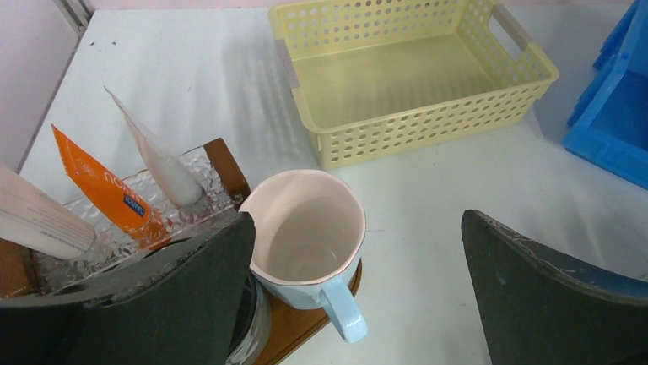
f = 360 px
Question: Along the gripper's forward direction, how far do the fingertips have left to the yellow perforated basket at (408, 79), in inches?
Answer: 13.6 inches

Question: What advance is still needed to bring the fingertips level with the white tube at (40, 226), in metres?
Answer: 0.052 metres

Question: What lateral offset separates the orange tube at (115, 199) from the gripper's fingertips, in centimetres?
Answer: left 18.2 centimetres

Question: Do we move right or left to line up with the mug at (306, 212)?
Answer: left

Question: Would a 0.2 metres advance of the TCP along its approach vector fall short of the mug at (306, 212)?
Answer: no

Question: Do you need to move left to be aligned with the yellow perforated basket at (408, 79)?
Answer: no

